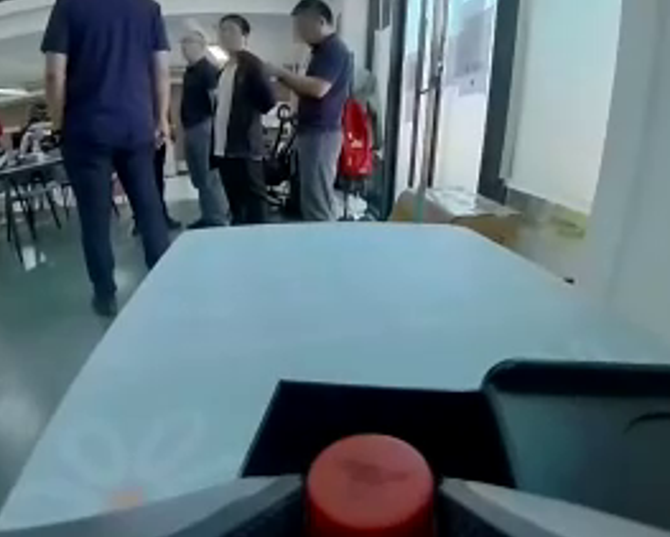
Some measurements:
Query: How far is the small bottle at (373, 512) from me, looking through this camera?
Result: about 7.4cm
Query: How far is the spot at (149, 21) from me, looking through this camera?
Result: about 156.8cm
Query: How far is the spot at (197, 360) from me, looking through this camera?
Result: about 32.9cm
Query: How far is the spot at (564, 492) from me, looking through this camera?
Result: about 11.7cm
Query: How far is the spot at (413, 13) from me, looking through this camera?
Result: about 274.6cm
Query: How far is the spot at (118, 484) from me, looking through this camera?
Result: about 19.7cm
